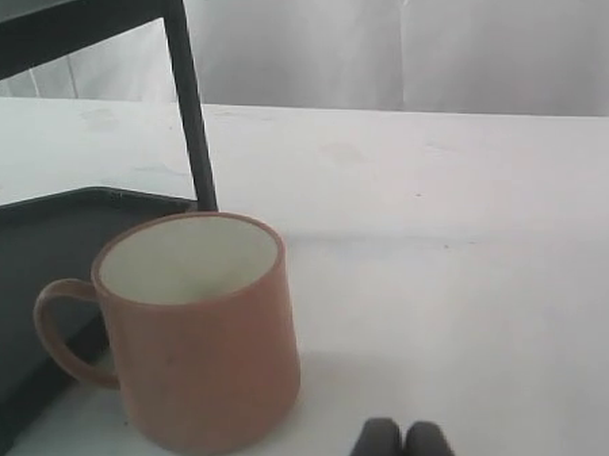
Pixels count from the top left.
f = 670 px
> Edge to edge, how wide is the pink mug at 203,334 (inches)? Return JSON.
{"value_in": 4.5}
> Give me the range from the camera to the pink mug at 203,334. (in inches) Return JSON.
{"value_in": 11.0}
